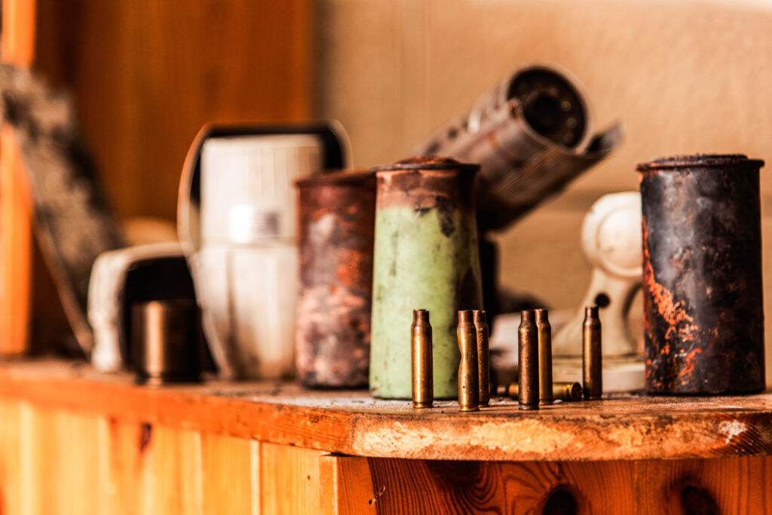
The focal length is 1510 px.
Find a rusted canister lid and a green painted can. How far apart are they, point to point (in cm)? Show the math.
Rusted canister lid: at (699, 163), depth ≈ 73.5 cm
Green painted can: at (423, 268), depth ≈ 74.7 cm
Gap across the image ≈ 14.4 cm
Depth gap = 74.7 − 73.5 = 1.2 cm
Distance = √(gap across the image² + depth gap²) = √(14.4² + 1.2²) = 14.4 cm
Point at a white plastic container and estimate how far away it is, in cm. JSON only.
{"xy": [249, 237], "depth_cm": 92.1}
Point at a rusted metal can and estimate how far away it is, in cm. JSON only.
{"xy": [703, 276], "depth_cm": 73.3}
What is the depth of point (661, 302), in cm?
74.3
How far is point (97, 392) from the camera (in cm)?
90.2
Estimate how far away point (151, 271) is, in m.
0.970
